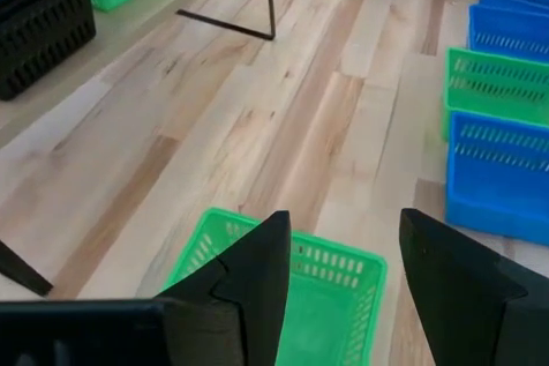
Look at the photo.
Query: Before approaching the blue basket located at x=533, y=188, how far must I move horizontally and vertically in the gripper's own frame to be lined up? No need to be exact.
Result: 230 mm right and 109 mm down.
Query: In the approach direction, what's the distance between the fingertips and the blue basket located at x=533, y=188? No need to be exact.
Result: 272 mm.
